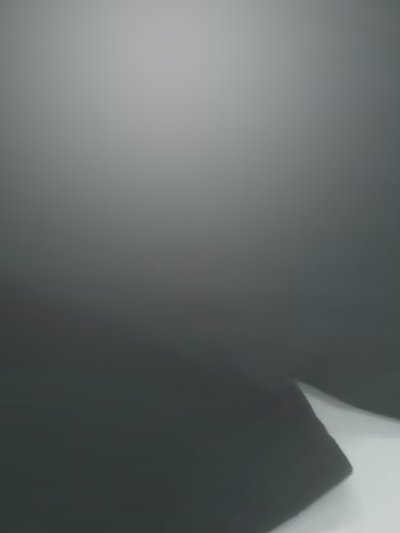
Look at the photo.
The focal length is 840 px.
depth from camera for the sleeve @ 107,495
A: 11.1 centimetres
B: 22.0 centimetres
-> B
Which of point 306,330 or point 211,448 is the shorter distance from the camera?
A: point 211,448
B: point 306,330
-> A
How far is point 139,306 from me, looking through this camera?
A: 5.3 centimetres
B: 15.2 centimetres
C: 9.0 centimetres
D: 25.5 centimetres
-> D
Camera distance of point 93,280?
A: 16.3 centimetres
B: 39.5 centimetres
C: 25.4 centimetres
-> C
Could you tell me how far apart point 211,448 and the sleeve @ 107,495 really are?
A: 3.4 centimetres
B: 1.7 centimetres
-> A
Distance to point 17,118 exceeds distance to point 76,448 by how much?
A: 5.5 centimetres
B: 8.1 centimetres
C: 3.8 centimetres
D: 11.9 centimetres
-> A
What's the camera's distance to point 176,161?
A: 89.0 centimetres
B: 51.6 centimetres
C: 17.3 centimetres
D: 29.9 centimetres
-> D
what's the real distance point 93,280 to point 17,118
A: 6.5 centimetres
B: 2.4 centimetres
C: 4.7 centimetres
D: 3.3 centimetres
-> A
